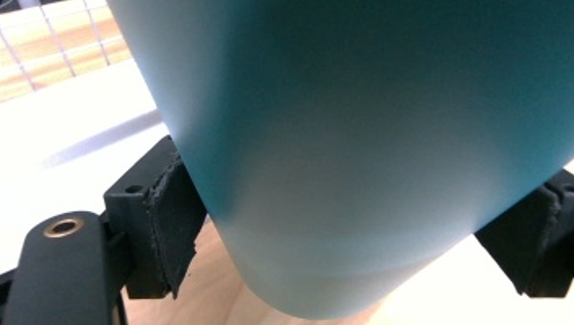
Input: depth of the spot at (72,285)
(Unit: centimeters)
Output: 5.7
Input: How far off is the spot at (173,275) from whoever took this picture, in centimeters?
Output: 8.4
Input: Which of these two is further from the camera: the spot at (56,182), the spot at (182,213)?
Output: spot at (56,182)
Input: depth of the spot at (4,238)
(Unit: centimeters)
Output: 18.3
Input: Camera-to-spot at (59,251) range, in centimeters?
Output: 6.4
Input: Say the depth of the spot at (59,257). (Unit: centimeters)
Output: 6.3
Input: What's the distance between the spot at (182,213) and the spot at (4,238), in centimeters?
Output: 15.2
Input: Please give distance of the spot at (173,275) from the spot at (72,285). (Unit: centimeters)
Output: 2.9
